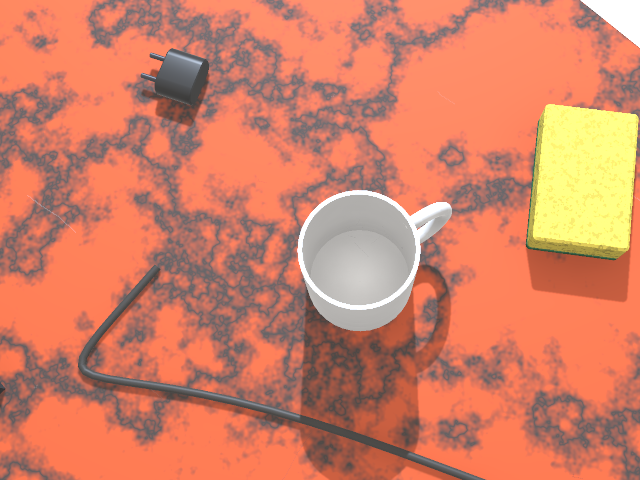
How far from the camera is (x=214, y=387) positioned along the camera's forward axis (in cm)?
68.9

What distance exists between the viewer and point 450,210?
0.64 metres

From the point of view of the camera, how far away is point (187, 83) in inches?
28.54

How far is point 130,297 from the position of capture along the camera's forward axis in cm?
70.3

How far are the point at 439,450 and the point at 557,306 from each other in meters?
0.14

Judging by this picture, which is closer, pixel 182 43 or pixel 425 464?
pixel 425 464

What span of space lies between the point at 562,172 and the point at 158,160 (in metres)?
0.32

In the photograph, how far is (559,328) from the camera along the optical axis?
68.8 cm

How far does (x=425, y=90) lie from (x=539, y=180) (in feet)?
0.41

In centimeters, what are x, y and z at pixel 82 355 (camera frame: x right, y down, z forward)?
(-18.2, 8.9, 69.4)

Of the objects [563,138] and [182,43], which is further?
[182,43]

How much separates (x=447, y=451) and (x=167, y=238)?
272 mm

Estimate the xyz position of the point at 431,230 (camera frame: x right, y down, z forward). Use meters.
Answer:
(0.083, -0.007, 0.676)

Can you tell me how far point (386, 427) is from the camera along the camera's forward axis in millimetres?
676

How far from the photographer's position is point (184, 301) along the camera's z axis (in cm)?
70.6

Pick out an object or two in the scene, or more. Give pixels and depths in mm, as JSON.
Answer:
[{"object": "mug", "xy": [364, 256], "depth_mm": 704}]

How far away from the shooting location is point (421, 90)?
2.423 ft
